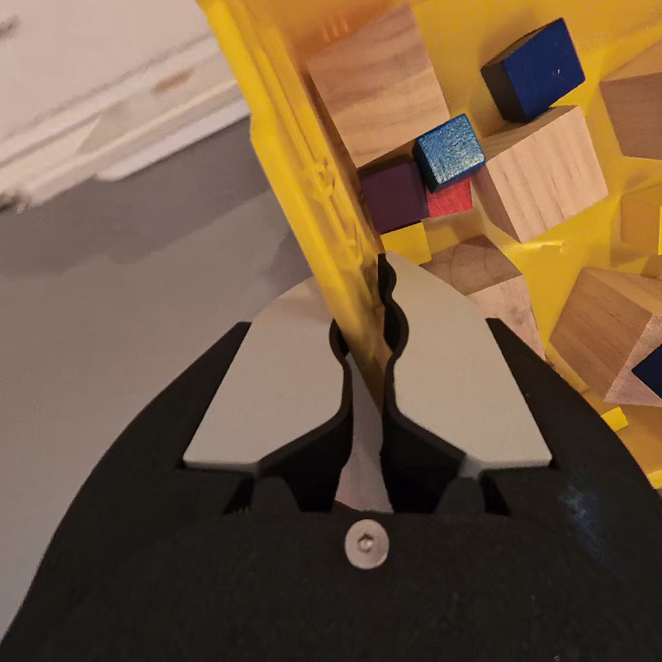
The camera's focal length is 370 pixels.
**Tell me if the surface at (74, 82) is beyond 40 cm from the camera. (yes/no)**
no

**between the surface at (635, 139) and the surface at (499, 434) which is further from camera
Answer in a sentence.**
The surface at (635, 139) is deeper.

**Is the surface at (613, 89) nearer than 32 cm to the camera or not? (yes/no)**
yes

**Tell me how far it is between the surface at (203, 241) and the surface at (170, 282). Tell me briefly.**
Close to 4.7 cm.

